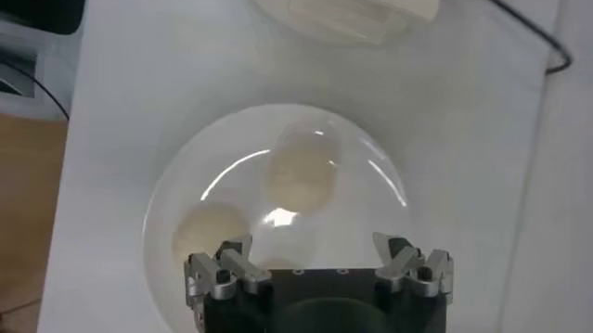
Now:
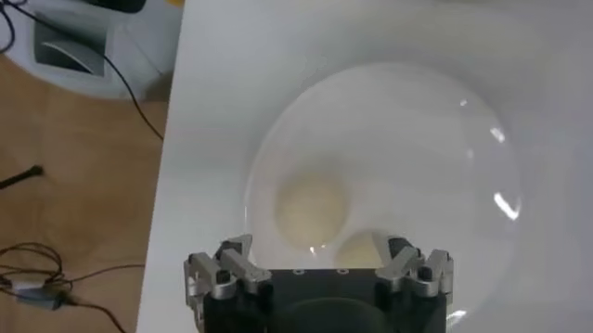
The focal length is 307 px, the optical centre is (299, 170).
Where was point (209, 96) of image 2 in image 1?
[109, 133]
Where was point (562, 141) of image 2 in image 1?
[449, 167]
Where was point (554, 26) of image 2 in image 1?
[435, 66]
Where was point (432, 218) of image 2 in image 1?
[333, 242]
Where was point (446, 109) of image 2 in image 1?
[341, 141]
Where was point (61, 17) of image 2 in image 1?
out of view
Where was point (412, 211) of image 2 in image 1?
[314, 236]
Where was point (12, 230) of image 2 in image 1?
out of view
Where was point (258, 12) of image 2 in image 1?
[157, 53]
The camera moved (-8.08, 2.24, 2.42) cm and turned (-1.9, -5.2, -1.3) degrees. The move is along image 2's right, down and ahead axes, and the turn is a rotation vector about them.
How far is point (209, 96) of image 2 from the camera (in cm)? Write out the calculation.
Match in image 1: (109, 133)
Lens distortion: small
With the camera's turn undone = (109, 133) rotated by (1.9, 5.2, 1.3) degrees = (146, 121)
Disparity in x = 146 - 209 = -63 px
Pixels from centre = 146 - 299 = -153 px
Depth = (focal length × move right - pixels from centre × move ahead) / disparity = (307 × (-8.08) - (-153) × 2.42) / (-63) = (-2480.56 - (-370.26)) / (-63) = -2110.3 / (-63) = 33.5 cm
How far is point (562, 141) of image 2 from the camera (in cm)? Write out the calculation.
Match in image 1: (449, 167)
Lens distortion: small
With the camera's turn undone = (449, 167) rotated by (1.9, 5.2, 1.3) degrees = (485, 160)
Disparity in x = 485 - 562 = -77 px
Pixels from centre = 485 - 299 = 186 px
Depth = (focal length × move right - pixels from centre × move ahead) / disparity = (307 × (-8.08) - 186 × 2.42) / (-77) = (-2480.56 - 450.12) / (-77) = -2930.68 / (-77) = 38.1 cm
